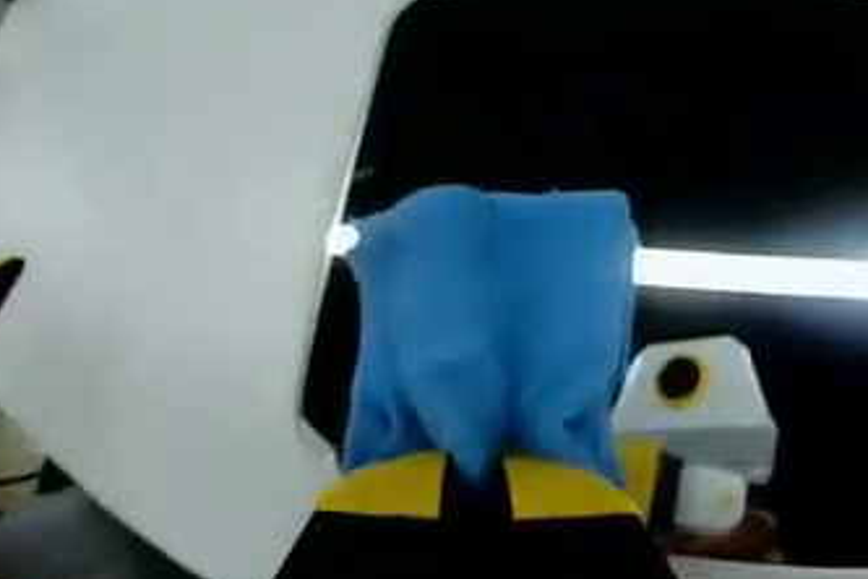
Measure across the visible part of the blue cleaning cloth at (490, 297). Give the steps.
Physical size: about 6.0 cm
Opposite edges: (485, 473), (494, 194)
Size in the image = sqrt((494 - 485)^2 + (473 - 194)^2) = 279 px
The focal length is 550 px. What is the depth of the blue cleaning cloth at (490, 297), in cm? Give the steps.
Distance from the camera = focal length * physical size / size in the image = 550 * 6.0 / 279 = 11.8 cm
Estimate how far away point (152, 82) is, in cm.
25.9
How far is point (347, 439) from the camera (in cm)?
12.3
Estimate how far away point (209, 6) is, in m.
0.258
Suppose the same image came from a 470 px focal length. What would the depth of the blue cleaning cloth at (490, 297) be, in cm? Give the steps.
Distance from the camera = focal length * physical size / size in the image = 470 * 6.0 / 279 = 10.1 cm
